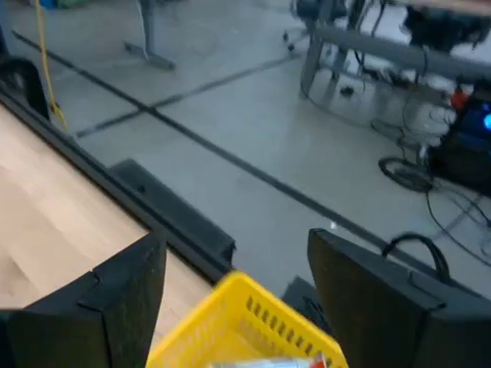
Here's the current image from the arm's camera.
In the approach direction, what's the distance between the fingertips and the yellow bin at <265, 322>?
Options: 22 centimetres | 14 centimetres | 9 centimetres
9 centimetres
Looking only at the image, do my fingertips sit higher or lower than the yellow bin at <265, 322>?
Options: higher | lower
higher
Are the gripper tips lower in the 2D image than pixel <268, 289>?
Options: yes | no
no
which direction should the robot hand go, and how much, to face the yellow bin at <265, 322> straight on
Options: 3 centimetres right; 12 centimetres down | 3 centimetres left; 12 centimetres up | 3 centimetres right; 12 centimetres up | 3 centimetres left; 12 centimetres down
3 centimetres right; 12 centimetres down
